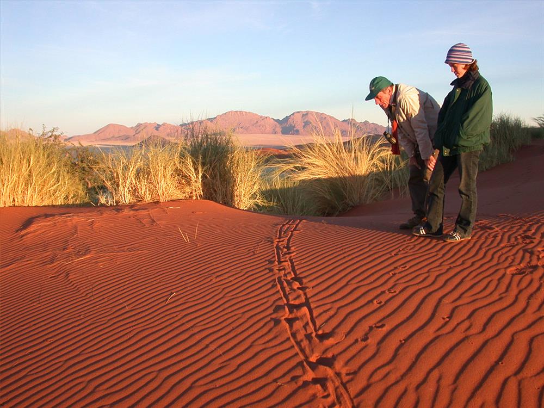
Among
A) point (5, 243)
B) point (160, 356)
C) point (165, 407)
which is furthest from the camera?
point (5, 243)

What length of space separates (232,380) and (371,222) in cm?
444

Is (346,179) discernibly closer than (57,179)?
No

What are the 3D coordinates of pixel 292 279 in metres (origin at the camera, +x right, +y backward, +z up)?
(0.21, -4.82, -0.76)

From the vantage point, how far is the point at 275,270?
5.12 m

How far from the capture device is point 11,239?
7.38m

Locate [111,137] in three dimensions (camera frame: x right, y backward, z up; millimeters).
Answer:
(-16482, -49250, 6800)

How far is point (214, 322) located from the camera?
4047mm

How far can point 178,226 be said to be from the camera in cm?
764

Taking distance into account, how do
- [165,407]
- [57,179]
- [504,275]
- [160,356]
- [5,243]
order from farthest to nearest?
[57,179] → [5,243] → [504,275] → [160,356] → [165,407]

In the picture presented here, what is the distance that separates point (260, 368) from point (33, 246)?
494cm

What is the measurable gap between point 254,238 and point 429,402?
3.97 meters

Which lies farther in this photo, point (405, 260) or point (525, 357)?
point (405, 260)

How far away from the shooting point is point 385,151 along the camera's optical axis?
15.1m

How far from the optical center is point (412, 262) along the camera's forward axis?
4809 mm

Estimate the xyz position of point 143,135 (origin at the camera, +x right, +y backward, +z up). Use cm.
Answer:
(-315, -1172, 167)

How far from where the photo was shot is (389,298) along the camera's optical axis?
13.5ft

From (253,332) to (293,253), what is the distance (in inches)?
76.7

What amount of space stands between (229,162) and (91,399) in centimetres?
831

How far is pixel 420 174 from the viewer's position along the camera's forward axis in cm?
576

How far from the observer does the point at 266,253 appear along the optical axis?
5809 mm

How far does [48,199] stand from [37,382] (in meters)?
7.98

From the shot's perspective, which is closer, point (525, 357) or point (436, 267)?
point (525, 357)
